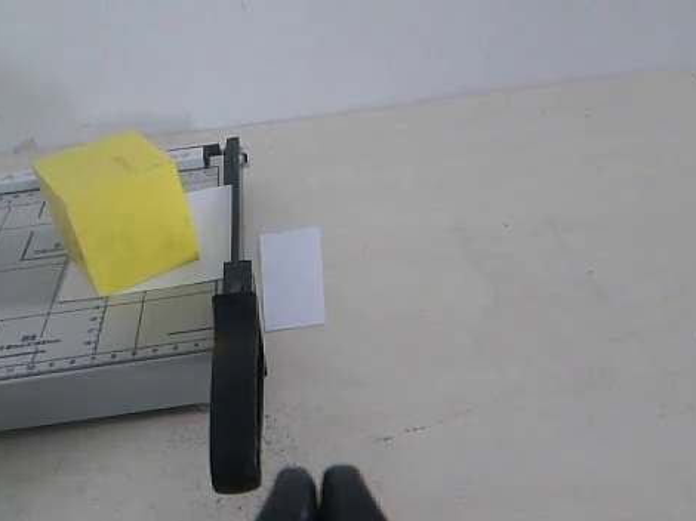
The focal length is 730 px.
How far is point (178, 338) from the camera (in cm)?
36.0
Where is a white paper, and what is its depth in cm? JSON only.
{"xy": [292, 277], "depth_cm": 45.6}
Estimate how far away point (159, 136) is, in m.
0.65
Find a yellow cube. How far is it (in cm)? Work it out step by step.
Location: (117, 210)
Opposite edges: (97, 140), (143, 281)
Size in pixels = √((143 − 97)² + (281 − 140)²) = 148 px
True size ≈ 8.2 cm
Depth = focal length × true size ÷ size in pixels = 730 × 8.2 ÷ 148 = 40.4 cm
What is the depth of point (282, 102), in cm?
64.1
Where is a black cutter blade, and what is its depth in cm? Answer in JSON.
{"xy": [236, 369], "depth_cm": 27.7}
